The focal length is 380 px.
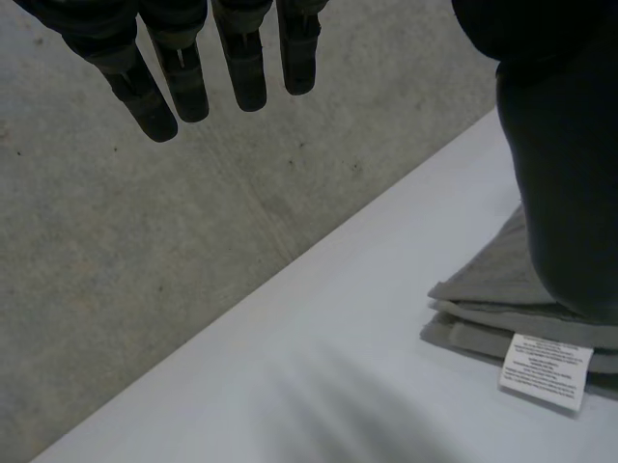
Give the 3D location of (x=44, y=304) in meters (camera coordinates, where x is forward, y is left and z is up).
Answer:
(0.552, 0.389, -0.102)

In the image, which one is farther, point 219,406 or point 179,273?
point 179,273

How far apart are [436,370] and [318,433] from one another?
0.105m

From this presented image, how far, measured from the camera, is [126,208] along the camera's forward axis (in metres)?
0.587

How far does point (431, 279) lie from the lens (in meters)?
0.410

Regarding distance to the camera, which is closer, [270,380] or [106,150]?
[270,380]

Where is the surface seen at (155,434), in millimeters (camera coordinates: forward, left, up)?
(419, 172, -223)

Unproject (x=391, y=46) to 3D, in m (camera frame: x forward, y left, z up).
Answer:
(0.761, -0.165, 0.380)

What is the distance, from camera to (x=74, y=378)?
1.878 ft

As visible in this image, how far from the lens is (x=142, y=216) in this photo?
59.8cm

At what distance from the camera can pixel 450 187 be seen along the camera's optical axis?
60.6 cm

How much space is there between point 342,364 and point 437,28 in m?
0.759

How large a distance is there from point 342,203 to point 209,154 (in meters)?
0.264

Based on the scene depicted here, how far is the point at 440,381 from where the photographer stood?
0.913 ft

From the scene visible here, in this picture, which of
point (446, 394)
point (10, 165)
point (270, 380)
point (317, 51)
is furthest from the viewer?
point (317, 51)

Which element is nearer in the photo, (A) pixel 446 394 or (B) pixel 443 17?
(A) pixel 446 394

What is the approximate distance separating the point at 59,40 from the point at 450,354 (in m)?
0.647

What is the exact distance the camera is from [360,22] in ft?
2.395

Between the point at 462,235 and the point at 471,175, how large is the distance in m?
0.186

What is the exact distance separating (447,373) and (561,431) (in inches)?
3.26

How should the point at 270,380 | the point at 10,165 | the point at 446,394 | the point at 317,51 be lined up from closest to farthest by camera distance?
the point at 446,394 < the point at 270,380 < the point at 10,165 < the point at 317,51

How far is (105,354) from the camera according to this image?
0.587 metres

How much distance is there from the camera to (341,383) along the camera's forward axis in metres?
0.335
